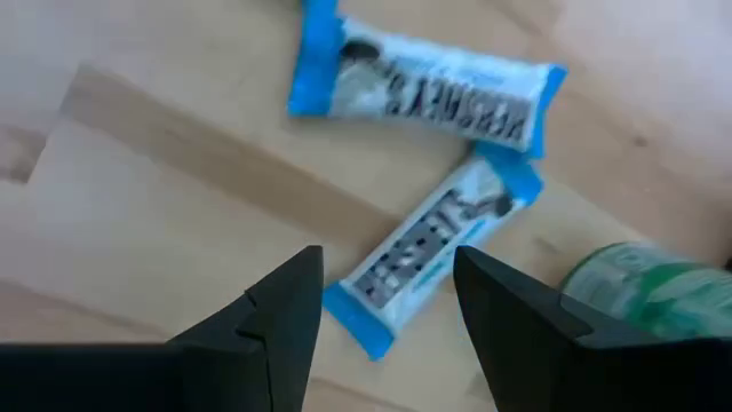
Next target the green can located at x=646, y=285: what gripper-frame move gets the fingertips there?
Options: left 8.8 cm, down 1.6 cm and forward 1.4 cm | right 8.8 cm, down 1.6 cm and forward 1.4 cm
right 8.8 cm, down 1.6 cm and forward 1.4 cm
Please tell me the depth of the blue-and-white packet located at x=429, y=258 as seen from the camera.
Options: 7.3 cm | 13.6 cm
13.6 cm
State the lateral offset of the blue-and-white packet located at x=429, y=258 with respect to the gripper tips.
right 1.3 cm
